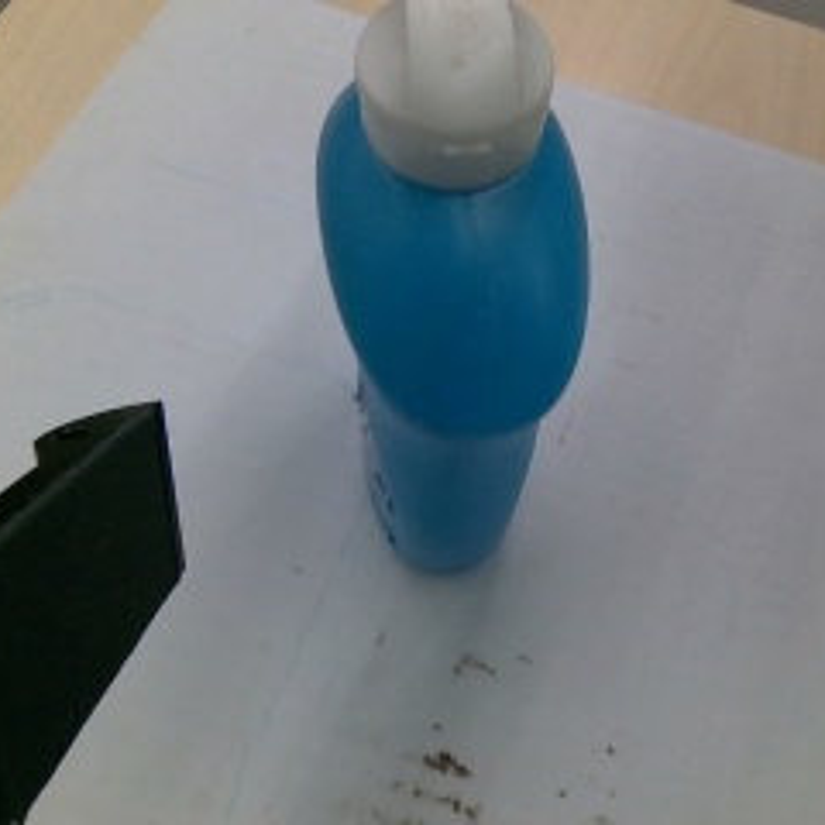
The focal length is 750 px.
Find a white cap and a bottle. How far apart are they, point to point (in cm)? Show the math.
White cap: at (455, 63), depth ≈ 11.2 cm
Bottle: at (452, 204), depth ≈ 12.8 cm
Difference in the image plane ≈ 1.7 cm
Depth difference = 12.8 - 11.2 = 1.6 cm
Straight-line distance = sqrt(difference in the image plane^2 + depth difference^2) = sqrt(1.7^2 + 1.6^2) = 2.3 cm
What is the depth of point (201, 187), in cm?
33.6
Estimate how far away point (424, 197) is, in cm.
12.8
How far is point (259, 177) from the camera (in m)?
0.340
